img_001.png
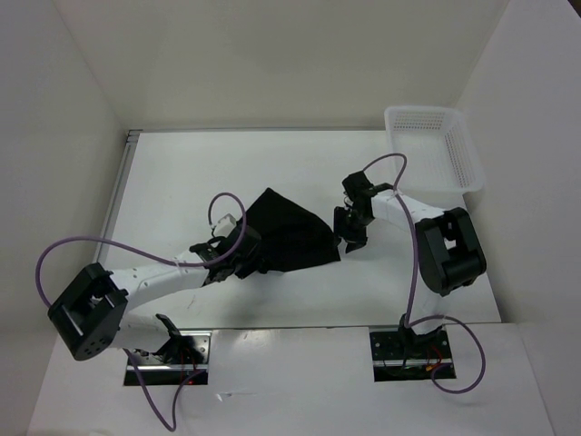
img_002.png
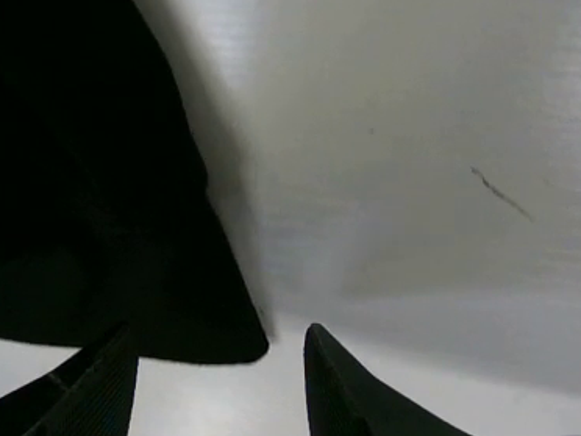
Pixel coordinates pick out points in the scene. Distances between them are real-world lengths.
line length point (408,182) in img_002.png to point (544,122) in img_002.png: 2.8 cm
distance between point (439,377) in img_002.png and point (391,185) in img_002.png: 6.6 cm
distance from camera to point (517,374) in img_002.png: 16.1 cm
